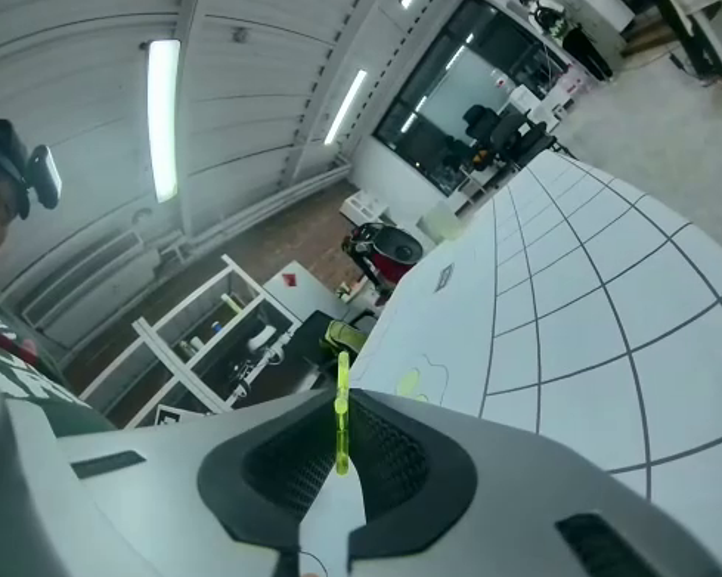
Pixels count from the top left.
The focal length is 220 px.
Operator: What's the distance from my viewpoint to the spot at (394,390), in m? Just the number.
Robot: 0.33
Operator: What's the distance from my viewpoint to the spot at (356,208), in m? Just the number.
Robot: 3.98
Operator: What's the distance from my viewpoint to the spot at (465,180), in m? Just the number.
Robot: 3.74
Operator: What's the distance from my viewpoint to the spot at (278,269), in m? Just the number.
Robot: 2.98
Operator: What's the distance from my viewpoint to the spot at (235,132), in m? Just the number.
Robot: 1.91
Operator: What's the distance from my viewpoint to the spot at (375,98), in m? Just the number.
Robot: 3.65
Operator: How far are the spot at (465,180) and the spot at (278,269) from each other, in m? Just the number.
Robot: 3.69
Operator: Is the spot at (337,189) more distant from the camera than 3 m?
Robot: yes
